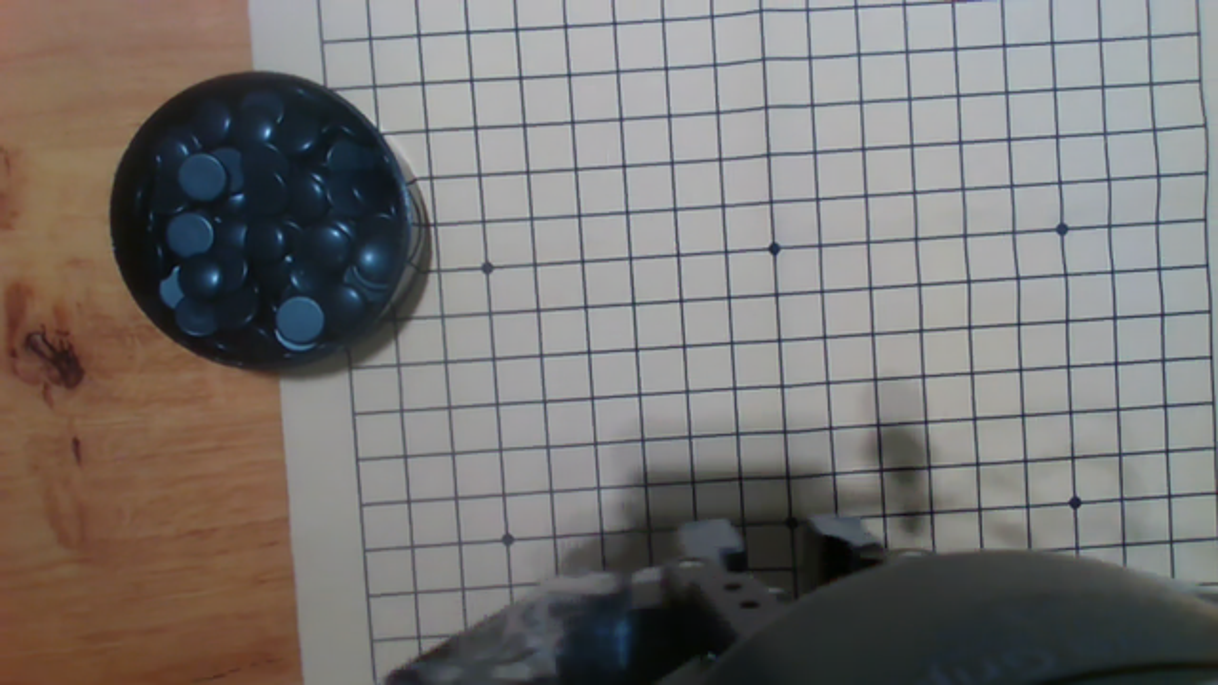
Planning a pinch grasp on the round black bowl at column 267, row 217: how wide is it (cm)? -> around 13.2 cm
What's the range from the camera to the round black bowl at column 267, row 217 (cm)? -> around 38.6 cm
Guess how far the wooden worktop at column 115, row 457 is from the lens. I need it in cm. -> around 43.0 cm
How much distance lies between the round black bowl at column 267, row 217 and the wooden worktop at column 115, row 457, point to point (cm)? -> around 15.2 cm
